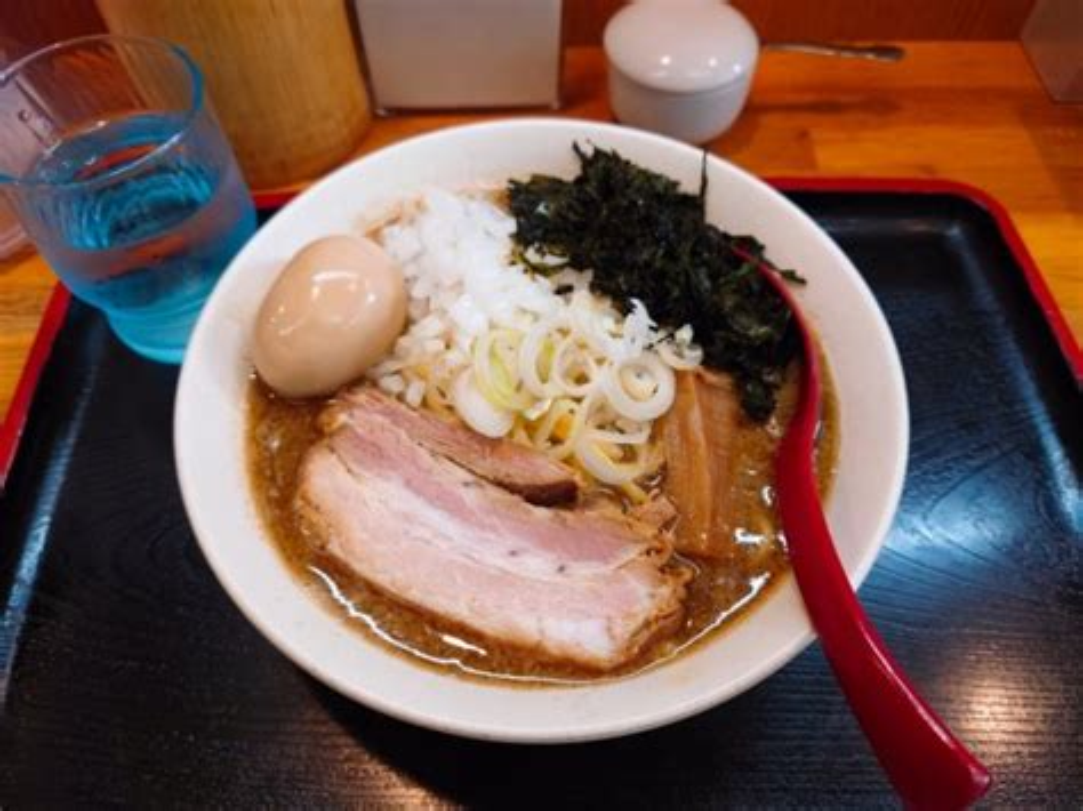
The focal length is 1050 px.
How long is the sliced chashu pork at (485, 547) in reality?
Options: 69 mm | 116 mm
116 mm

Say the depth of the sliced chashu pork at (485, 547).
Options: 308 mm | 169 mm
308 mm

